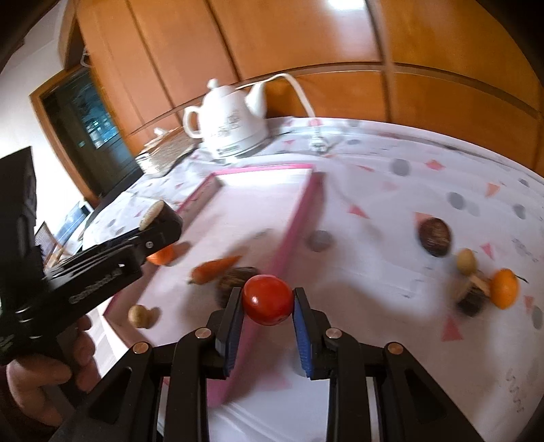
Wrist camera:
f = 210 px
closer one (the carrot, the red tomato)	The red tomato
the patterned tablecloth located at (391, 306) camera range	148 millimeters
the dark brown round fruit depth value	158 millimeters
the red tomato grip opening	28 millimeters
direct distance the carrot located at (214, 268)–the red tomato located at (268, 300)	123 millimeters
